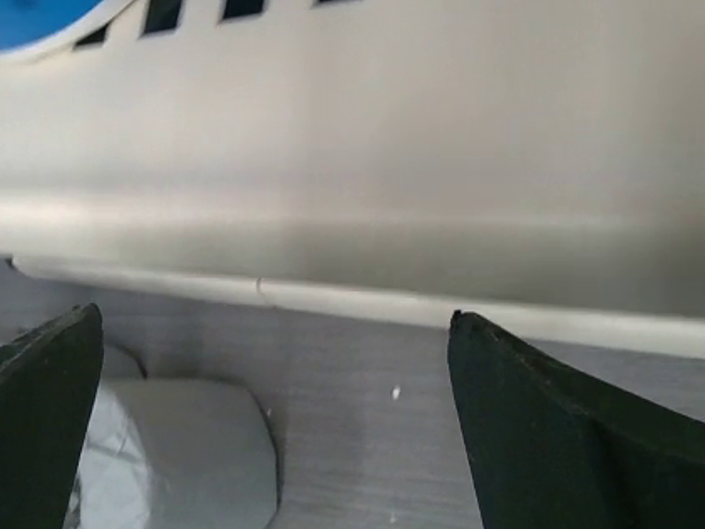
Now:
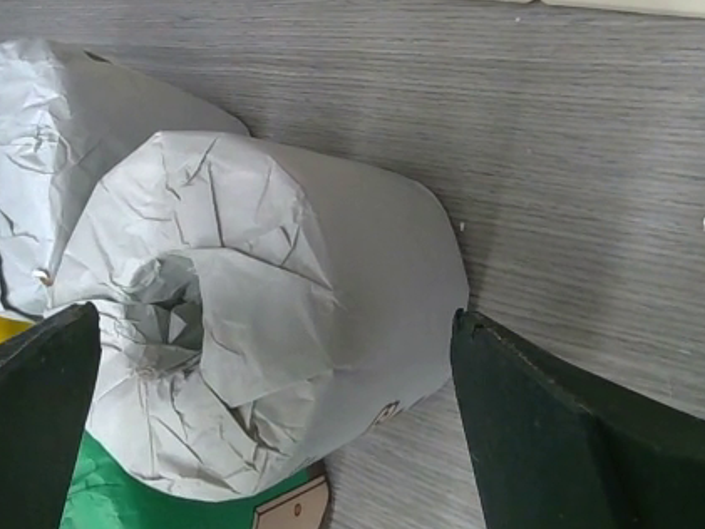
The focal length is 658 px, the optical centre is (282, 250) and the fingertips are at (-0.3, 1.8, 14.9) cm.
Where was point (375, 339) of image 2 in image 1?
[188, 491]
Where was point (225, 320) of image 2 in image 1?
[89, 490]
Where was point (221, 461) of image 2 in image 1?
out of view
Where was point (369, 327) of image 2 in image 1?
[176, 484]
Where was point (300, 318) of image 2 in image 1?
[129, 483]
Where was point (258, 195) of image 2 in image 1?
[106, 415]
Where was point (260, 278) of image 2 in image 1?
[107, 463]
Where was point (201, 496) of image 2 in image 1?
out of view
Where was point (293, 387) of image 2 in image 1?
[129, 524]
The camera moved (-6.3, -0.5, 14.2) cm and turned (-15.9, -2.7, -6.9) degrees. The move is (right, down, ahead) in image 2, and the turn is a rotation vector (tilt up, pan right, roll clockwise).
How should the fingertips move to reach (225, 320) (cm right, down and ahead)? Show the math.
In image 1: (89, 490)
Lens distortion: small
Without the rotation = (89, 490) rotated by (15.9, 2.7, 6.9) degrees = (117, 275)
Parallax in x = 117 - 225 = -108 px
Pixels from centre = 117 - 282 = -165 px
Depth = (focal length × move right - pixels from centre × move ahead) / parallax = (658 × (-6.3) - (-165) × 14.2) / (-108) = (-4145.4 - (-2343)) / (-108) = -1802.4 / (-108) = 16.7 cm
Right of the camera = (x - centre x) × depth / focal length = (225 - 282) × 16.7 / 658 = -1.4 cm
Down from the camera = (y - centre y) × depth / focal length = (320 - 250) × 16.7 / 658 = 1.8 cm
From the fingertips = (right, down, depth) - fingertips = (-1.4, 1.8, 16.7) - (-0.3, 1.8, 14.9) = (-1.1, 0.0, 1.8) cm
Is that point where the fingertips would close? maybe
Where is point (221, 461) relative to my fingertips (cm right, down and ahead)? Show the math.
In image 1: out of view, so can't triangulate
Depth by eye ≈ 16.9 cm
Right of the camera = (x - centre x) × depth / focal length = (221 - 282) × 16.9 / 658 = -1.6 cm
Down from the camera = (y - centre y) × depth / focal length = (461 - 250) × 16.9 / 658 = 5.4 cm
From the fingertips = (right, down, depth) - fingertips = (-1.6, 5.4, 16.9) - (-0.3, 1.8, 14.9) = (-1.3, 3.6, 2.0) cm
Is that point where the fingertips would close? no
